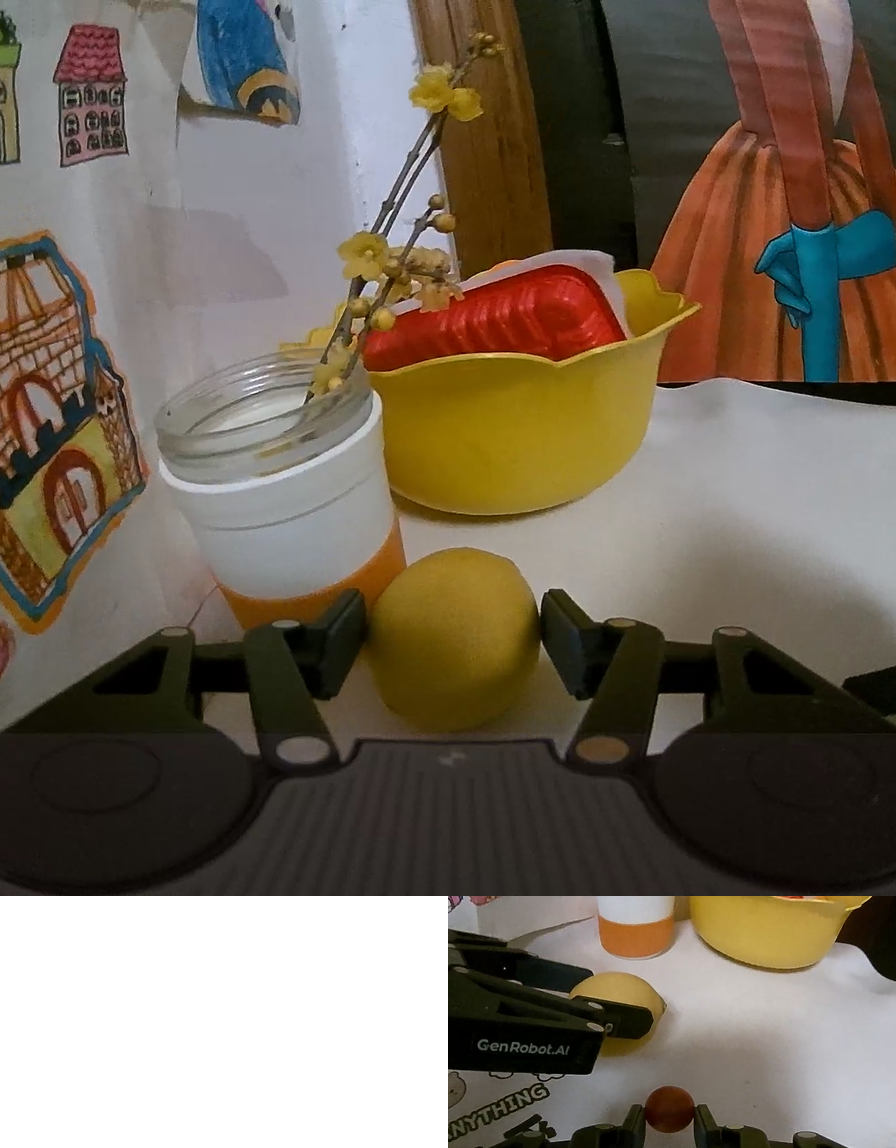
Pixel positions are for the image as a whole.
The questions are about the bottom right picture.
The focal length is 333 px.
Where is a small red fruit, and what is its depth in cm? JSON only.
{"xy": [669, 1115], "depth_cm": 13.0}
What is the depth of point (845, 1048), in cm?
26.3
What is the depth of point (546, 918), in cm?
31.2
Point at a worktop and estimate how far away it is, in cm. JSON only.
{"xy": [821, 1047], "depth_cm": 26.2}
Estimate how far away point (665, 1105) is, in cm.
13.1
